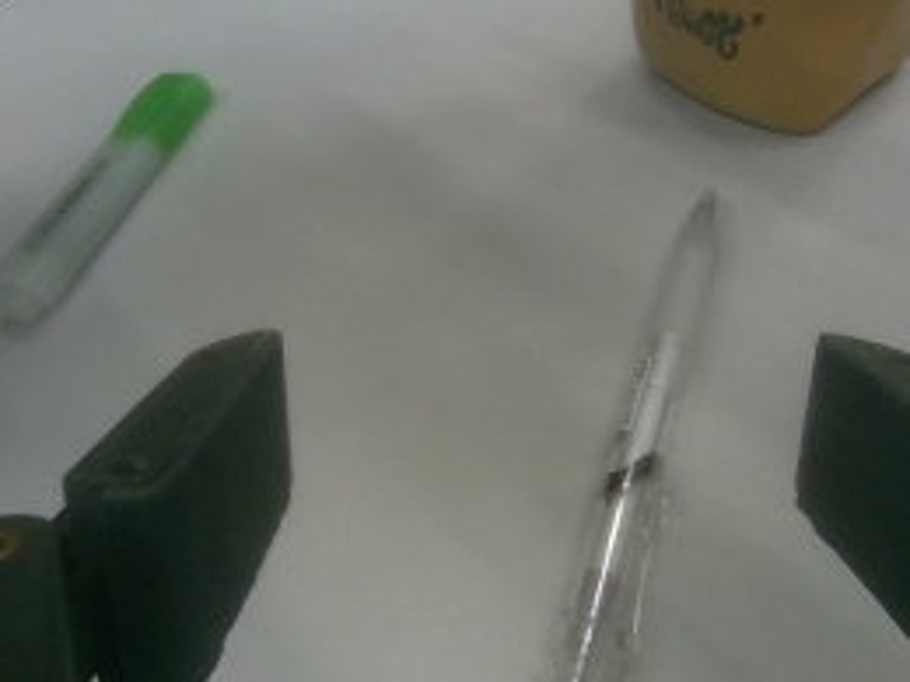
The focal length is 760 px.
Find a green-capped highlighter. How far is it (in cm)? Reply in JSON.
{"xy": [92, 204], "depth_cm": 26.7}
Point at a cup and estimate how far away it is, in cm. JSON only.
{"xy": [785, 12], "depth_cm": 19.5}
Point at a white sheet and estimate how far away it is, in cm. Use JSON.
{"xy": [435, 169], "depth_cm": 25.3}
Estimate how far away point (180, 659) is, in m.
0.068
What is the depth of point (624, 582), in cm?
15.3
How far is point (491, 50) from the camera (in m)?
0.287
